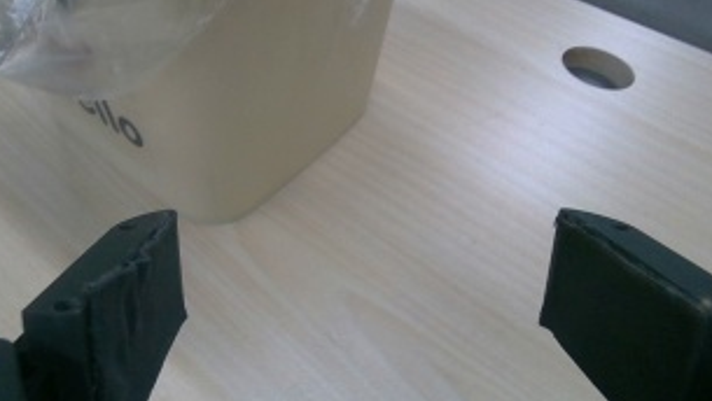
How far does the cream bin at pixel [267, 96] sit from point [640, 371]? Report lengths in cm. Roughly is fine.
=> Straight line: 16cm.
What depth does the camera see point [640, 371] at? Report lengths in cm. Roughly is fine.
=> Depth: 8cm.
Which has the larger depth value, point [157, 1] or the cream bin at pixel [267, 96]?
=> The cream bin at pixel [267, 96] is further.
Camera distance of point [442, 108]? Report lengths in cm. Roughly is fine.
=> Roughly 31cm from the viewpoint.
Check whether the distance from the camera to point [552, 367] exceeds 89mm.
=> yes
